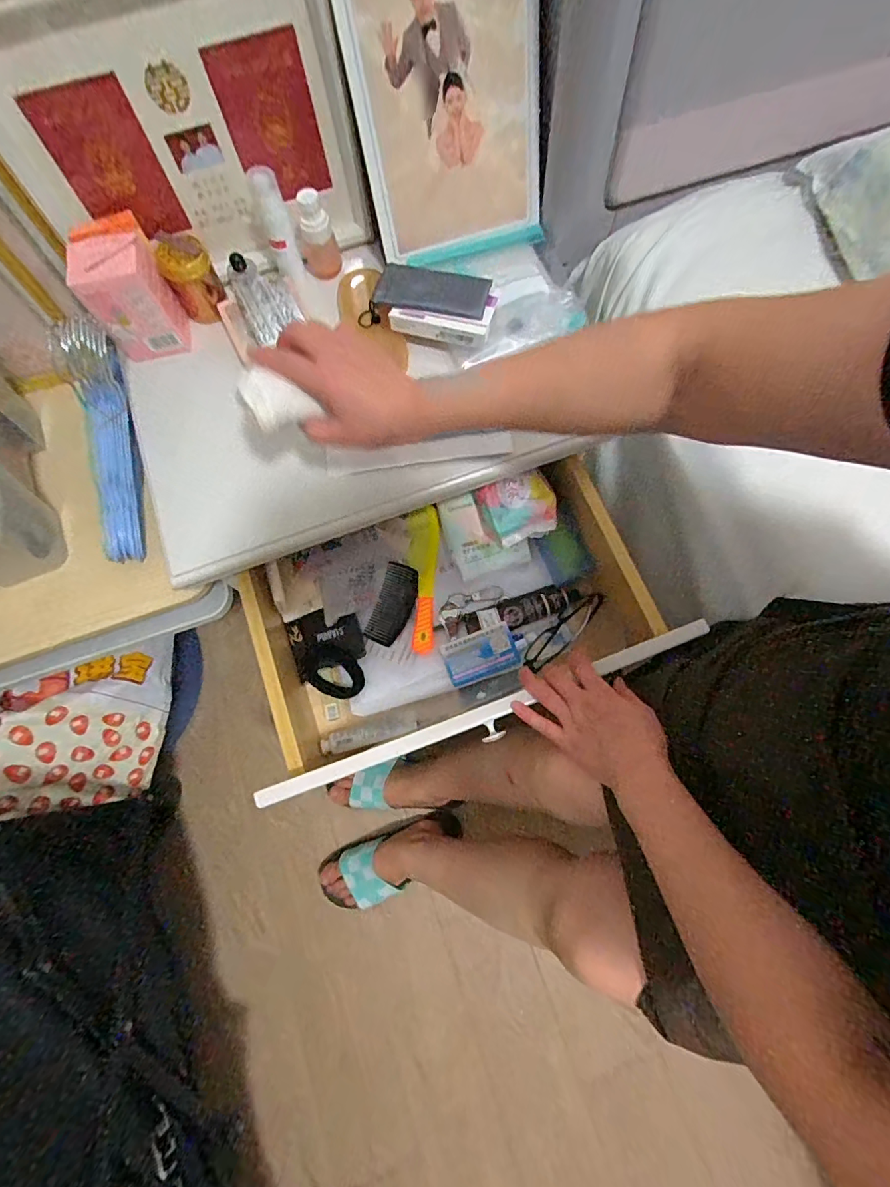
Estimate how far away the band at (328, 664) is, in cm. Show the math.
Endpoints: (302, 674), (363, 674)
Actual size: about 7.5 cm
Apparent size = 363 - 302 = 61 px
Focal length: about 470 px
Distance from the camera = focal length * actual size / apparent size = 470 * 7.5 / 61 = 57.8 cm
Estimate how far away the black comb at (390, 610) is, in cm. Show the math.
Endpoints: (408, 565), (379, 645)
Actual size: about 10.8 cm
Apparent size = sqrt((408 - 379)^2 + (645 - 565)^2) = 85 px
Distance from the camera = focal length * actual size / apparent size = 470 * 10.8 / 85 = 59.7 cm
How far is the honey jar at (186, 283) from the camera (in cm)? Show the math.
Endpoints: (170, 233), (212, 324)
Actual size: about 11.0 cm
Apparent size = sqrt((212 - 170)^2 + (324 - 233)^2) = 100 px
Distance from the camera = focal length * actual size / apparent size = 470 * 11.0 / 100 = 51.7 cm
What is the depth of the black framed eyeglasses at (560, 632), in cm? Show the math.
Endpoints: (525, 666), (604, 597)
Actual size: about 13.1 cm
Apparent size = sqrt((604 - 525)^2 + (666 - 597)^2) = 105 px
Distance from the camera = focal length * actual size / apparent size = 470 * 13.1 / 105 = 58.6 cm
